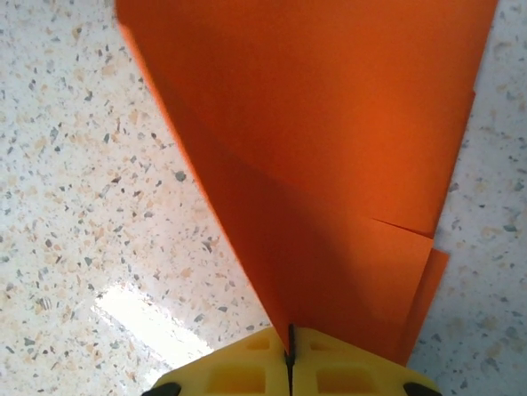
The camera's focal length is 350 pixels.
[INFO] jaw tips to the orange sheet near 316,115 forward along the approach axis: 0.035 m
[INFO] the orange sheet near 316,115 lateral offset from jaws: Right: 0.007 m
[INFO] Wrist camera up/down from the tool axis toward the orange sheet near 316,115: Up
